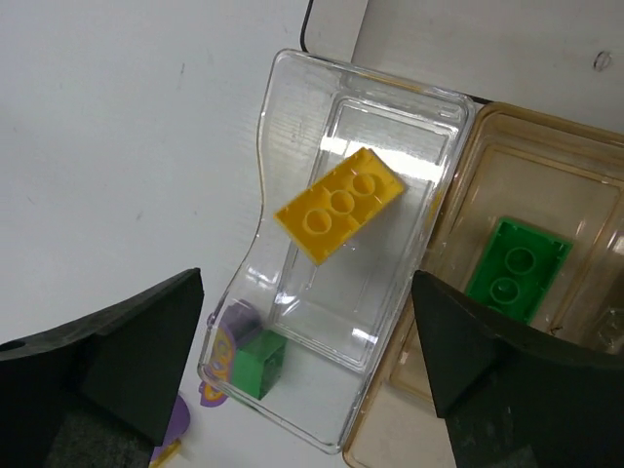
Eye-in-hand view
<question>In this photo, which edge of the green brick at (523, 258) faces toward the yellow brick at (326, 214): right or left?</question>
<answer>Left.</answer>
<question>Imagine a barrier running down the right edge of the frame. Which would be nearer to it sideways, the green brick at (523, 258) or the yellow brick at (326, 214)?</question>
<answer>The green brick.</answer>
